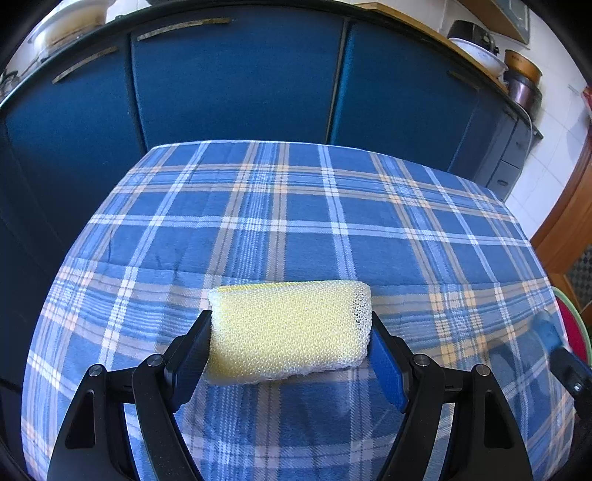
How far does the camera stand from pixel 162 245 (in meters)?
0.154

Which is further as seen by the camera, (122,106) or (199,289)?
(122,106)

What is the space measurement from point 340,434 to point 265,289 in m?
0.087

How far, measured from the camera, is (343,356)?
0.097 m

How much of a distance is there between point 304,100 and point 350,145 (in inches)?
6.20

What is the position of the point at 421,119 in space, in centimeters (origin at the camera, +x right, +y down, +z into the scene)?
(33.0, -33.7, 43.6)

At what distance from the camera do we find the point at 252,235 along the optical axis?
0.542 ft

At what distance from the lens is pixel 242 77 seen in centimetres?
30.3

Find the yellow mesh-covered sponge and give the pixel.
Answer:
(289, 329)

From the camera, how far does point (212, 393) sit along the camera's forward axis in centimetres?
9.6

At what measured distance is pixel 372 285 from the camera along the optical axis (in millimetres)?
144

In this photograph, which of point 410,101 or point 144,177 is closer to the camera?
point 144,177

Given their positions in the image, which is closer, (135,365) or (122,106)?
(135,365)

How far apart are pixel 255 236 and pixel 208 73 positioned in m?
0.334

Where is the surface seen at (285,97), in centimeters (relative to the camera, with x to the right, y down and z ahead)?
(-0.9, -28.9, 35.5)

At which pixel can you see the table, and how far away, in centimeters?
(296, 229), 17.2 centimeters

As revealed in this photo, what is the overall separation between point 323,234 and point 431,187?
18.0cm

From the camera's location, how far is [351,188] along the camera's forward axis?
0.699ft

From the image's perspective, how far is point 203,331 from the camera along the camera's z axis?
92 millimetres
